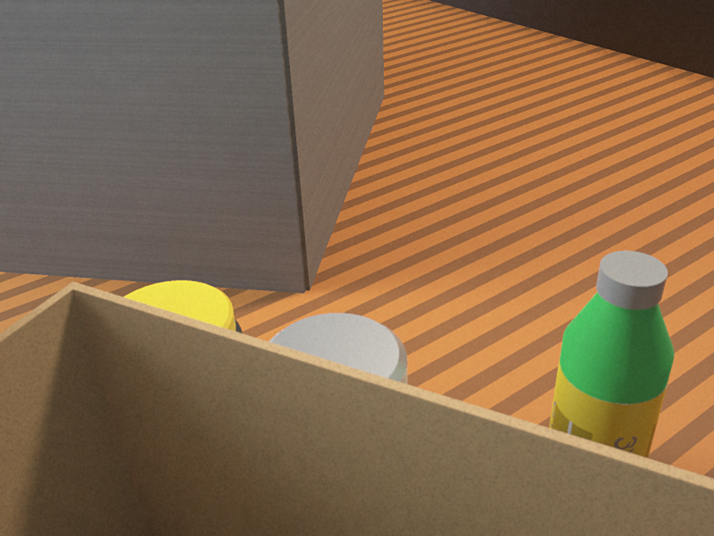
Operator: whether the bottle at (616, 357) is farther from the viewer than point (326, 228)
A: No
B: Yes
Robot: A
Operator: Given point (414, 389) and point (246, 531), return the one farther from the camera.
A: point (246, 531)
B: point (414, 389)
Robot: A
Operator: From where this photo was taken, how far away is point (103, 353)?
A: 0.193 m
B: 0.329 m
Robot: B
